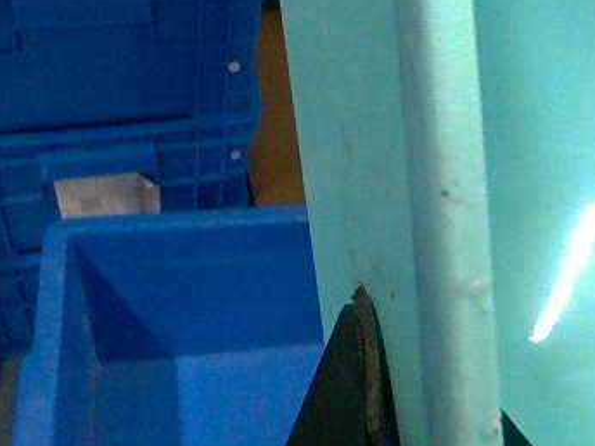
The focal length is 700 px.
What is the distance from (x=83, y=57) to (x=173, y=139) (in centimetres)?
11.4

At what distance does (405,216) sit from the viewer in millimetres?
65

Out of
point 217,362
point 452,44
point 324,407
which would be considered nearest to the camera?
point 452,44

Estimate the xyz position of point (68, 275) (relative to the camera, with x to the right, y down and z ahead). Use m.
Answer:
(-0.162, 0.037, 0.506)

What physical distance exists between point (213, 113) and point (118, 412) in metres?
0.28

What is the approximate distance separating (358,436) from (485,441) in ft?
0.05

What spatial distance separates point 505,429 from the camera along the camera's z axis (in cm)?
7.3

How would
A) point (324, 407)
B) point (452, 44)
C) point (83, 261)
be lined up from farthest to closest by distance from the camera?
point (83, 261) → point (324, 407) → point (452, 44)

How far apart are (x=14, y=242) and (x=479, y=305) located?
2.309 ft

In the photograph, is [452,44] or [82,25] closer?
[452,44]

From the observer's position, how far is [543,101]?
0.515 ft

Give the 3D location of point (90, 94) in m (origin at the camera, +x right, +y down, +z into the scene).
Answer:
(-0.178, -0.112, 0.607)

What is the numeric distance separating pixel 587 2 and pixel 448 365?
0.421 feet

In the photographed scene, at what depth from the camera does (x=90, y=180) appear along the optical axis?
2.192 ft

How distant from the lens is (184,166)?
0.68 m

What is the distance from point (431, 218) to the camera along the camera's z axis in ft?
0.19

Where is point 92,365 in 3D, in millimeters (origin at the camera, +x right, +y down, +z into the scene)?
(-173, 121, 609)

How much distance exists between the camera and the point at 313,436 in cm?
7.3

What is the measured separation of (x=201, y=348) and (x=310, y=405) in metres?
0.57

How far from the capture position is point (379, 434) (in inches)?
3.02

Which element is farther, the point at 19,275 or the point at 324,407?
the point at 19,275

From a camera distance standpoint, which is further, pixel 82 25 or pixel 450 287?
pixel 82 25

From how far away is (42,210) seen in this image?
679 millimetres
